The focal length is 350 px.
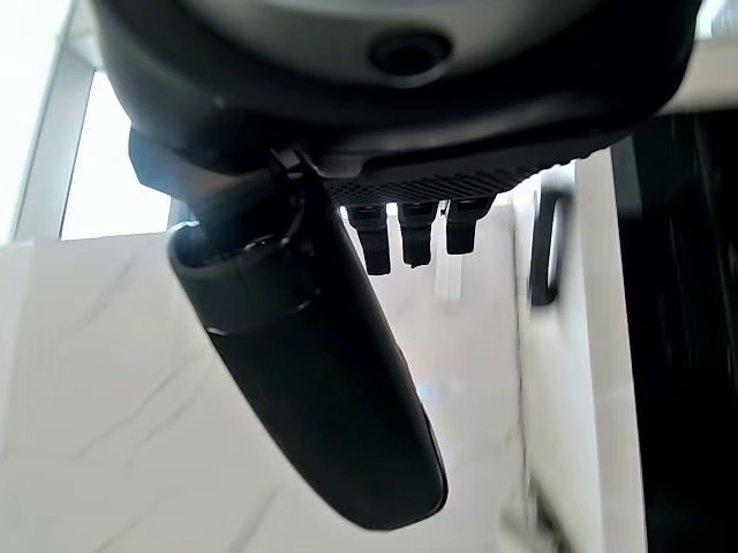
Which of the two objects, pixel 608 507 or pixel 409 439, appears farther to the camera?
pixel 608 507

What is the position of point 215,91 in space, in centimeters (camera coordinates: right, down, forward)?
(-2.0, -2.6, 4.5)

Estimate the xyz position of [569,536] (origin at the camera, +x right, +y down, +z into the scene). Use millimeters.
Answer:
(245, 297, 420)

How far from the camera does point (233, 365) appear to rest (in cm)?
6.2

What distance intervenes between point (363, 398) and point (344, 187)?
41mm

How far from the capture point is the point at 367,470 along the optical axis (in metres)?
0.072

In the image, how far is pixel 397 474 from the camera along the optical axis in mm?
74

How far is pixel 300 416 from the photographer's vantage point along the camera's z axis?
6.6 cm

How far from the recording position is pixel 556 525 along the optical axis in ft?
1.567

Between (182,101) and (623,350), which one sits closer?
(182,101)

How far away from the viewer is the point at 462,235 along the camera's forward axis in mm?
181

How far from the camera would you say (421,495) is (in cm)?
7.9

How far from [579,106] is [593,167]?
16.41 inches

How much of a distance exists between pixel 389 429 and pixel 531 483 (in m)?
0.702

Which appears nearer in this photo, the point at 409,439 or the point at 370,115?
the point at 370,115

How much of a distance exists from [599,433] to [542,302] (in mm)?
190

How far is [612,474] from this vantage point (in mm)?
332

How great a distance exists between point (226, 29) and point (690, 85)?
0.576 metres

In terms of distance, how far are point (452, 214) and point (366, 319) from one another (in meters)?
0.108

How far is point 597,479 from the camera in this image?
33.5 centimetres

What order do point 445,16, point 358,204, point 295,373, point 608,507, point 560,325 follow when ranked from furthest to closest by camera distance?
point 560,325, point 608,507, point 358,204, point 295,373, point 445,16

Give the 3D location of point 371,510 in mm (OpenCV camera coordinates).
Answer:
(1, 49, 77)

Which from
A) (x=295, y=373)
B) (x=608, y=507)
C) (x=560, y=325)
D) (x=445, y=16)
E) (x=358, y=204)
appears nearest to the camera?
(x=445, y=16)
